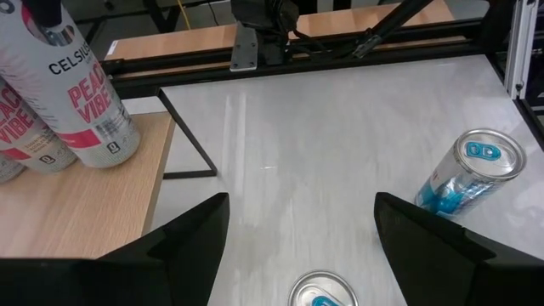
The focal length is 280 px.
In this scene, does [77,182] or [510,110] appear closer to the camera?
[77,182]

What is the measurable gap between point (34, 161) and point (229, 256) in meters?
0.23

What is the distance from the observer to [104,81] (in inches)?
8.63

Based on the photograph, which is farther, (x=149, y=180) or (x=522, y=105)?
(x=522, y=105)

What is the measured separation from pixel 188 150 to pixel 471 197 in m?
0.38

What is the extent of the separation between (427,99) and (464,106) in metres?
0.05

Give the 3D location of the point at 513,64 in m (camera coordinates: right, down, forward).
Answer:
(0.360, -0.138, 0.409)

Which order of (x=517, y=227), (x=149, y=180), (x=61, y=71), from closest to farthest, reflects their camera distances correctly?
(x=61, y=71) → (x=149, y=180) → (x=517, y=227)

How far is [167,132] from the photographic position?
0.28 m

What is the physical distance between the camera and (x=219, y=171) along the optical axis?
0.42m

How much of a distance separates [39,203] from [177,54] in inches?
15.64

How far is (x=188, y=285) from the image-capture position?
6.9cm

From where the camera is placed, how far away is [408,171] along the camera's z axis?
0.38 meters

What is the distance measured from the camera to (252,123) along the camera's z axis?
0.46 meters

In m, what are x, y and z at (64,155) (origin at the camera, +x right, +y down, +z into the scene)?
(-0.200, -0.001, 0.259)

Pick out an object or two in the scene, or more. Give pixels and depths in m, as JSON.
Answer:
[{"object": "blue-tab can", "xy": [467, 174], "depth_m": 0.238}]

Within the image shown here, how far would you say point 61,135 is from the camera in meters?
0.22

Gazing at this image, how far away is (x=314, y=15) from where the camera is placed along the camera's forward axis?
58.1 cm
